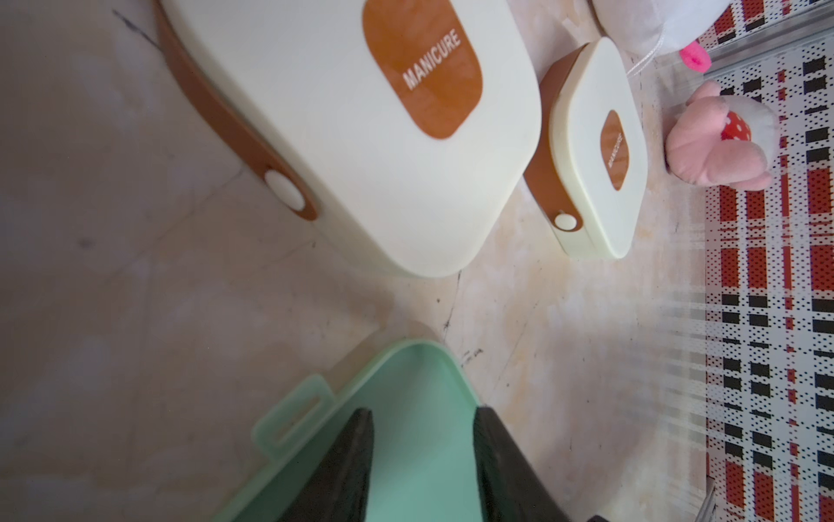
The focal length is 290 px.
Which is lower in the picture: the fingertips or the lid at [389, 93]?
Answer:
In the picture, the fingertips appear lower than the lid at [389, 93].
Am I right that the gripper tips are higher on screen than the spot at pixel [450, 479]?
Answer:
Yes.
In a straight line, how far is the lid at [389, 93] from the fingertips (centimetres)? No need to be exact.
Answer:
Right now, the lid at [389, 93] is 9 centimetres from the gripper tips.
